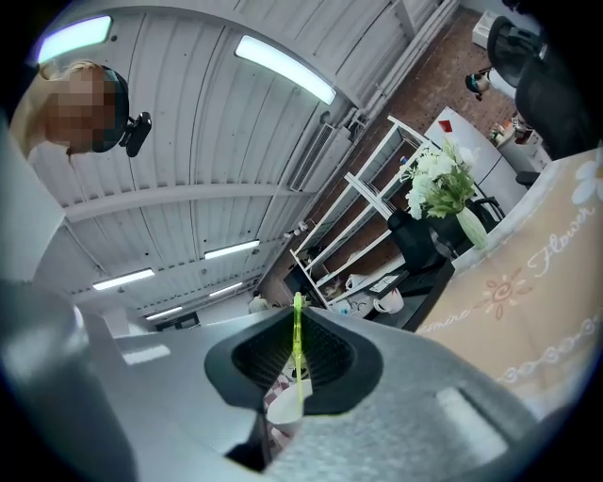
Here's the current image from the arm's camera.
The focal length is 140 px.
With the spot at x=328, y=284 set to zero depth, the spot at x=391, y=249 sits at -0.6 m.
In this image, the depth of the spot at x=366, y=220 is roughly 2.3 m.
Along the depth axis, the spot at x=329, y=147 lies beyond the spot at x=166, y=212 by 0.4 m.
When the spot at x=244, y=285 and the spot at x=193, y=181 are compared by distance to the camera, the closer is the spot at x=193, y=181.
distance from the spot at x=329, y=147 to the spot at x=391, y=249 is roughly 2.0 m
